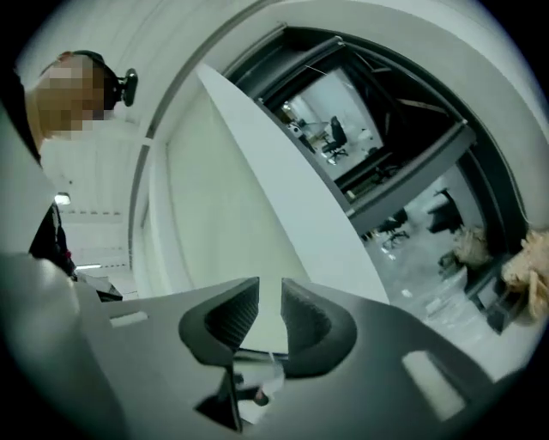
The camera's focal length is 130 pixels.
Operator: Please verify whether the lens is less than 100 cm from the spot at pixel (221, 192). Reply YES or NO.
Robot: YES
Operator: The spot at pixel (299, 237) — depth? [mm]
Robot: roughly 182 mm
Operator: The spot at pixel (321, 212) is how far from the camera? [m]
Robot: roughly 0.168 m
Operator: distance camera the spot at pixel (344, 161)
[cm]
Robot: roughly 286.8 cm
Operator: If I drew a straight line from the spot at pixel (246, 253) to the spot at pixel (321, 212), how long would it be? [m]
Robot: roughly 0.309 m
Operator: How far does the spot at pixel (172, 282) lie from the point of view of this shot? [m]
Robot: roughly 0.556 m
